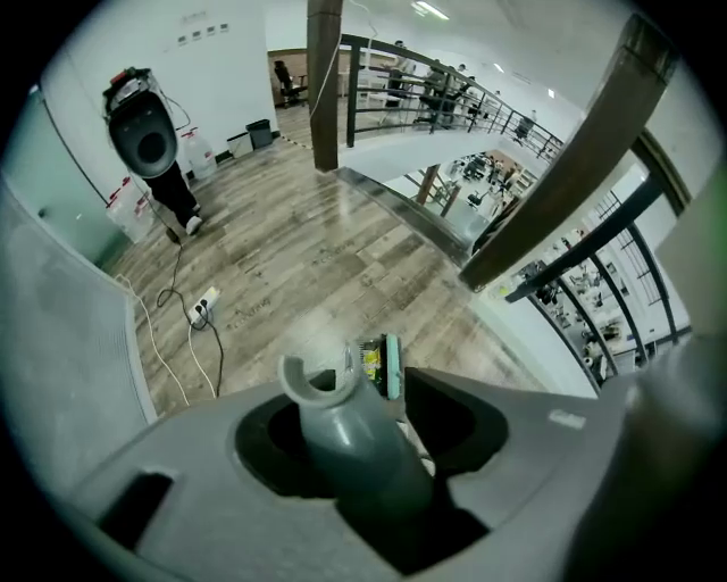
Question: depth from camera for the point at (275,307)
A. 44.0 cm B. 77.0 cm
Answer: B

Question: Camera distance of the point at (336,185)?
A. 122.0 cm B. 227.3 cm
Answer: A

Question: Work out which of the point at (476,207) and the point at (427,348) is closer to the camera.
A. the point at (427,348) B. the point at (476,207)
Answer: A

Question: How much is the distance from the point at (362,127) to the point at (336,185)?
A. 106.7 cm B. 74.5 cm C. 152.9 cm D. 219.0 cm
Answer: B

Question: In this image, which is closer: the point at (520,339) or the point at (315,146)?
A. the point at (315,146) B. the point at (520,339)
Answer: B

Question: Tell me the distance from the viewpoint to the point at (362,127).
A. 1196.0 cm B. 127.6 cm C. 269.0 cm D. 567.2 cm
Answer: B

